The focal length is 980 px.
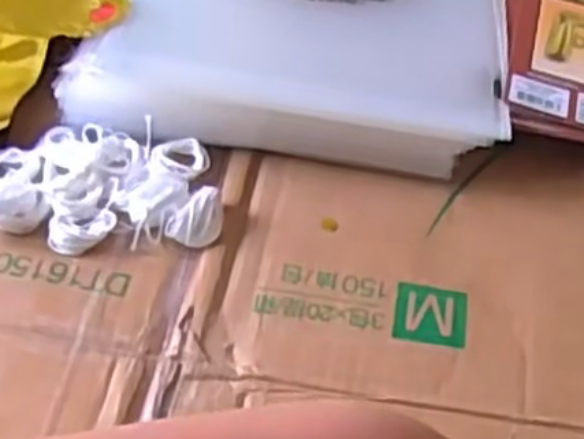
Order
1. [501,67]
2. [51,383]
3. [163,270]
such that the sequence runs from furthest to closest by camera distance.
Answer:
[501,67]
[163,270]
[51,383]

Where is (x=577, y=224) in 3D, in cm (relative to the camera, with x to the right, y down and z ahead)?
(14.6, 0.3, 49.5)

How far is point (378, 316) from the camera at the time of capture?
45.1 cm

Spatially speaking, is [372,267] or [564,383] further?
[372,267]

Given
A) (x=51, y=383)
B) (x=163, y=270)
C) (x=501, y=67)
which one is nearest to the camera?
(x=51, y=383)

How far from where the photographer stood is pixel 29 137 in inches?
20.19

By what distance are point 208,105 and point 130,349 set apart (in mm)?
137

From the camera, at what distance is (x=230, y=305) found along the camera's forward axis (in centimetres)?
45.5

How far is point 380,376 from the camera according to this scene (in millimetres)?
429

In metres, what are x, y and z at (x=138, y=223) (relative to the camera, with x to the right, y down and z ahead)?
(-0.073, 0.002, 0.476)

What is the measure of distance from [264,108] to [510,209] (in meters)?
0.138

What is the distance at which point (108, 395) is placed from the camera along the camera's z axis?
16.60 inches

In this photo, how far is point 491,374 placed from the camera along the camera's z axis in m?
0.433

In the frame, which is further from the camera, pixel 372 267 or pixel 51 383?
pixel 372 267

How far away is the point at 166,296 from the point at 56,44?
178 mm

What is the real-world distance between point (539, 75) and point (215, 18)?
182 mm

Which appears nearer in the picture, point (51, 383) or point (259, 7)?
point (51, 383)

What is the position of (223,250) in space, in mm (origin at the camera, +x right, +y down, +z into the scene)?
(-33, 15, 477)

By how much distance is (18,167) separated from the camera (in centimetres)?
49.9

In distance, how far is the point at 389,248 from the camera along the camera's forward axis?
48.2cm

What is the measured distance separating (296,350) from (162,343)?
60 millimetres

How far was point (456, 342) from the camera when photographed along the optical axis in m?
0.444

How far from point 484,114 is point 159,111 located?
167 millimetres
